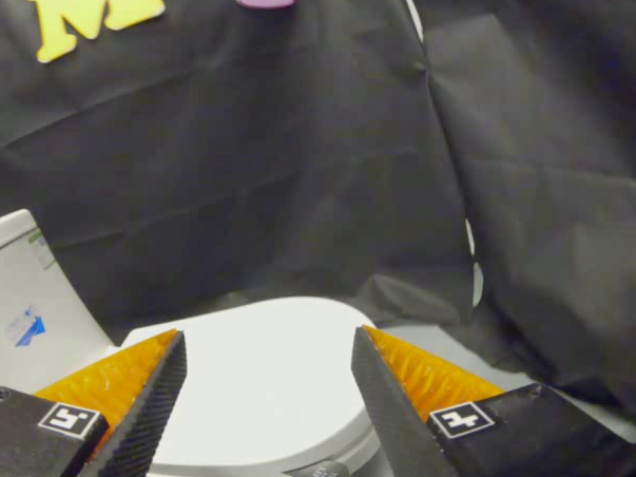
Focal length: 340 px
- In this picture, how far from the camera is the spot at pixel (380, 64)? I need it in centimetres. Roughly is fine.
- 82 cm
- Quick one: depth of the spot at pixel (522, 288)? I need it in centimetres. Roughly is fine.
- 74 cm
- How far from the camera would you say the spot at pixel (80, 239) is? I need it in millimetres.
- 880 mm
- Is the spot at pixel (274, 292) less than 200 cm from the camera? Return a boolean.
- true
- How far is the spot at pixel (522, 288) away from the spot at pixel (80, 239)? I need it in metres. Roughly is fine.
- 1.28 m
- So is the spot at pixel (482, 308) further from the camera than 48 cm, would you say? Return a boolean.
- true
